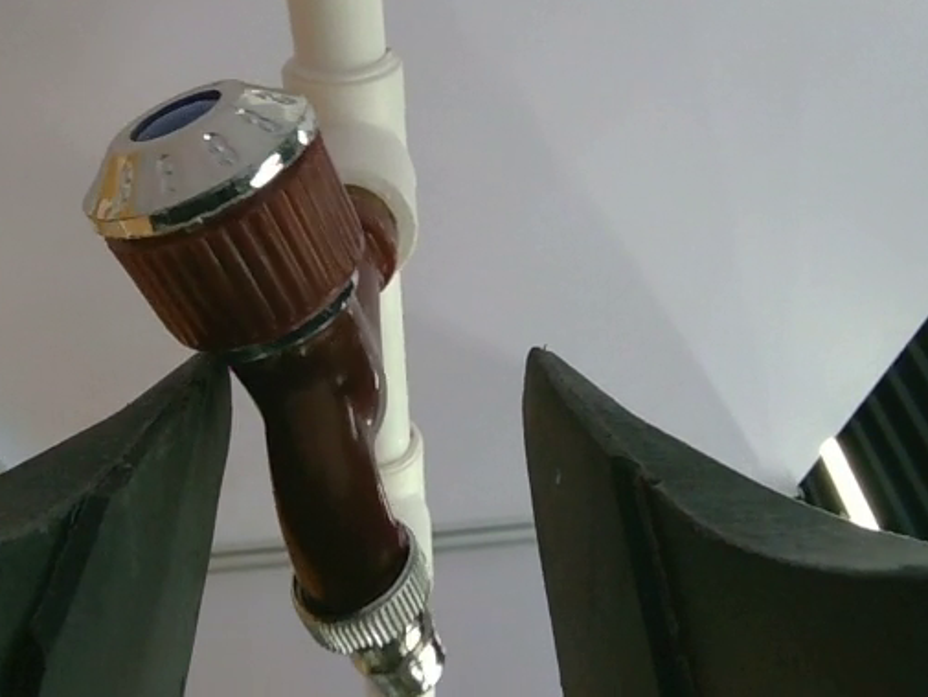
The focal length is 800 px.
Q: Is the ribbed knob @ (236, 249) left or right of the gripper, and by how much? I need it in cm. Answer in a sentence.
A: Measured sideways from the fingers, the position of the ribbed knob @ (236, 249) is 1.9 centimeters to the left.
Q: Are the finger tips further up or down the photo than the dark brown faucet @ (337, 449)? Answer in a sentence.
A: In the photo, the finger tips appear further up.
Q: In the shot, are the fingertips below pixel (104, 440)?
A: No.
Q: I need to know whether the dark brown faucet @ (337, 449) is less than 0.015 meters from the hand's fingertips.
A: no
